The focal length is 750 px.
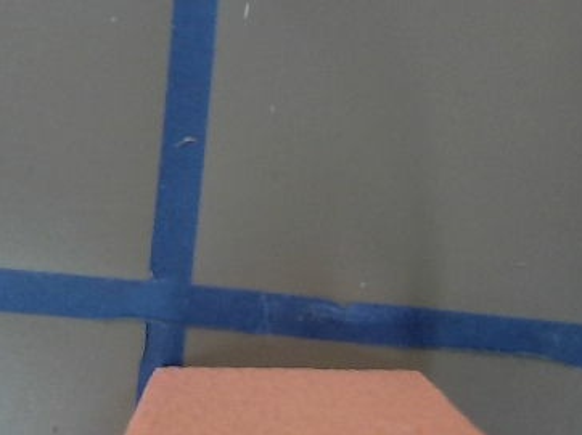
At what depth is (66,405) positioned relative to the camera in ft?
0.55

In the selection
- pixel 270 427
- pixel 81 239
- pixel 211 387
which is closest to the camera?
pixel 270 427

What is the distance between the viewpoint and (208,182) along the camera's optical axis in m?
0.17

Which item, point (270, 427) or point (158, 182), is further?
point (158, 182)

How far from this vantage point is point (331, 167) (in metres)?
0.17

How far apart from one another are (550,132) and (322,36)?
0.06 meters

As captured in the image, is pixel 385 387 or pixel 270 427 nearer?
pixel 270 427

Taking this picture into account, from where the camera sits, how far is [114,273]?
0.17m

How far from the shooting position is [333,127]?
0.17m

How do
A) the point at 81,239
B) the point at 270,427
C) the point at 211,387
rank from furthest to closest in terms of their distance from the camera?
the point at 81,239 → the point at 211,387 → the point at 270,427

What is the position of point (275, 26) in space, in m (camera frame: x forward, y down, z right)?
(0.172, -0.043, -0.004)

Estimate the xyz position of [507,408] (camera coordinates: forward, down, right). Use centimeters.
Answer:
(17.2, 4.4, 4.9)

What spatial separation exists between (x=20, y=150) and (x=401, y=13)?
9.2 centimetres

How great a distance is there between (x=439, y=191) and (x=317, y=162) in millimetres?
28

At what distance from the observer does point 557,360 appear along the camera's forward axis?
0.17 metres

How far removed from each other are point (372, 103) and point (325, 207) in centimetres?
2.6

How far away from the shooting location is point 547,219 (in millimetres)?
174

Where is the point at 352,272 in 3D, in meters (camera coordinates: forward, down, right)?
(0.171, 0.013, 0.014)

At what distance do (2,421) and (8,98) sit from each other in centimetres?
7.5

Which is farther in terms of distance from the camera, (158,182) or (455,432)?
(158,182)

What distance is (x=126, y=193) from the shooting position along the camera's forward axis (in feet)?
0.55

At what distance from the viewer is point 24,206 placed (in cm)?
16.8

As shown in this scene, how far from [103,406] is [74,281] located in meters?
0.03
